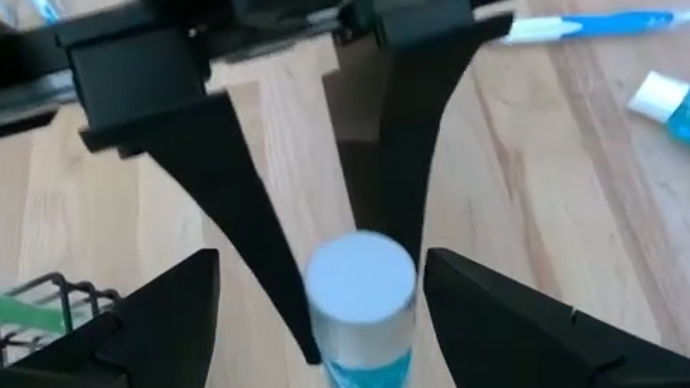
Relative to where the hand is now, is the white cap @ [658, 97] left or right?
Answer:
right
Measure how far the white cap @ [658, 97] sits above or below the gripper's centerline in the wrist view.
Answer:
up: 0.008 meters
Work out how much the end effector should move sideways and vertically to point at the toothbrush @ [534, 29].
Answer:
right: 0.151 meters / up: 0.039 meters
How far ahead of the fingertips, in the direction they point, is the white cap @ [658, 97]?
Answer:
0.164 meters
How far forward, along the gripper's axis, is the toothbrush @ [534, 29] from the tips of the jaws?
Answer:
0.221 meters
